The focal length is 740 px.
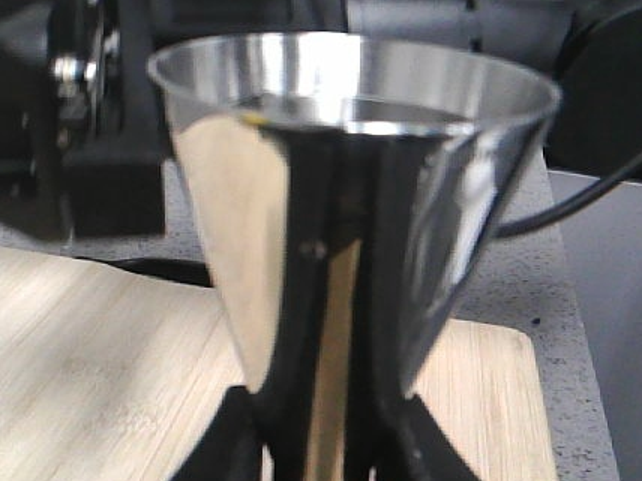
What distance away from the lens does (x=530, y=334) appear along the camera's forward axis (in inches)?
12.95

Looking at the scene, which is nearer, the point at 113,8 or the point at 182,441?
the point at 113,8

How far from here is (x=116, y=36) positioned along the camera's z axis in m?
0.179

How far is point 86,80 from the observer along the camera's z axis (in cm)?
16.6

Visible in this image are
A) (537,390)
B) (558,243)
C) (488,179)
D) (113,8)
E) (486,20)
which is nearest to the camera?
(488,179)

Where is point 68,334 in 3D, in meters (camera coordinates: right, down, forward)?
(-0.090, 0.033, 0.264)

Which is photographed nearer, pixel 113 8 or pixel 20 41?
pixel 20 41

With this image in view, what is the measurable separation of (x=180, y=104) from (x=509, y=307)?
0.298 meters

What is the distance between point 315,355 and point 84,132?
102 millimetres

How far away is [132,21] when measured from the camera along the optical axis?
7.07 inches

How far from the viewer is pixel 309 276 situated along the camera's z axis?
7.6 centimetres

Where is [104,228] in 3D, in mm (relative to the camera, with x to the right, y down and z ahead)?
(-48, -3, 164)

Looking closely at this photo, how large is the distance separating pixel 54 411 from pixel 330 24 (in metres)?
0.141

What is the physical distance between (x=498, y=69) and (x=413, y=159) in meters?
0.035

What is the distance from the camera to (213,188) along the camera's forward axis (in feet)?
0.248

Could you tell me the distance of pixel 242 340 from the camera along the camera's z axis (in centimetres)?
8.9

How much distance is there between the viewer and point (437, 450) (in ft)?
0.288

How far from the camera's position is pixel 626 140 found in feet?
0.751

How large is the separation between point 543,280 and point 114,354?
0.222 meters

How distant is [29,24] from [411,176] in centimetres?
12.2

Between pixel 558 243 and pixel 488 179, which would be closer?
pixel 488 179

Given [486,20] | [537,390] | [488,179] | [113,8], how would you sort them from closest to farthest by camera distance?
[488,179], [113,8], [486,20], [537,390]

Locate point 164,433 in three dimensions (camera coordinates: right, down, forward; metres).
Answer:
(-0.047, 0.058, 0.223)
